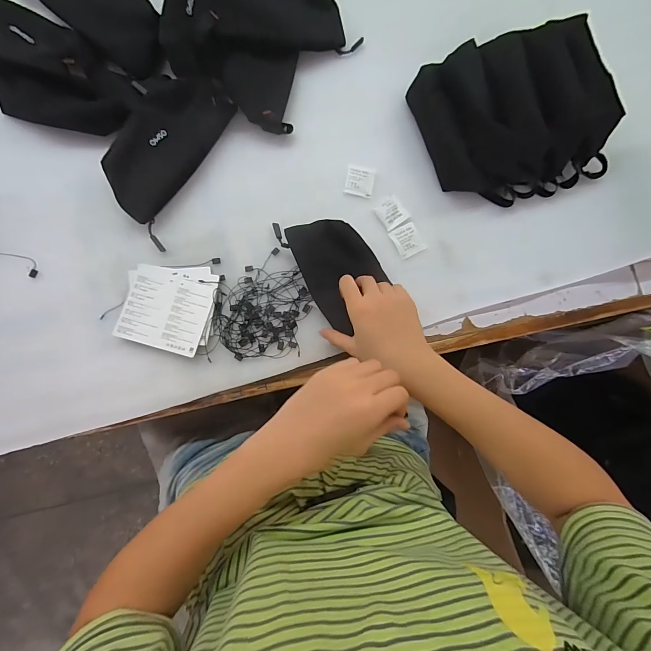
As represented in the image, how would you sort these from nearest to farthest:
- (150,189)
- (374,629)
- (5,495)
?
(374,629), (150,189), (5,495)

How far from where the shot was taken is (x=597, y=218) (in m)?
0.494

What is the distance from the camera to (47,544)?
1.131 meters

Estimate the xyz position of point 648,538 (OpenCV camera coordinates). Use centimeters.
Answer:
(24.9, 16.5, 26.6)

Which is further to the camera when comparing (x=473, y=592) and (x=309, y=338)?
(x=309, y=338)

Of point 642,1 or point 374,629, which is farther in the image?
point 642,1

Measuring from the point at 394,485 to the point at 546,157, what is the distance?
17.96 inches

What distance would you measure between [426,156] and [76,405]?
0.557 m

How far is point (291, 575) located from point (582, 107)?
1.972ft

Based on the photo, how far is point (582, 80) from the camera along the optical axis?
42.9 cm

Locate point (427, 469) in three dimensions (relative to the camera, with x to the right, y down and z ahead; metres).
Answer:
(0.143, 0.203, 0.483)

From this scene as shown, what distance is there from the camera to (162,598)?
278 millimetres

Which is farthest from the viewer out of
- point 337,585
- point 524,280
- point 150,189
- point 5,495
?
point 5,495

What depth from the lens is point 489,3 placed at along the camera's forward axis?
538 mm

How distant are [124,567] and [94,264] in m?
0.342

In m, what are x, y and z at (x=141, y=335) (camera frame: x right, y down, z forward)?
(-0.223, 0.013, 0.417)

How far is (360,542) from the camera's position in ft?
0.924

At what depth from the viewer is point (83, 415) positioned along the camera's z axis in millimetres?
413

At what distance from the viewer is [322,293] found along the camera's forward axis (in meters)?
0.429

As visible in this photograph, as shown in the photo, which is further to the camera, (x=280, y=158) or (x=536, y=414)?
(x=536, y=414)

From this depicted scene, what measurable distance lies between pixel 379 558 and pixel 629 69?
2.400 feet

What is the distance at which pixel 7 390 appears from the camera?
16.55 inches

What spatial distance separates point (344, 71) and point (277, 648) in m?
0.627
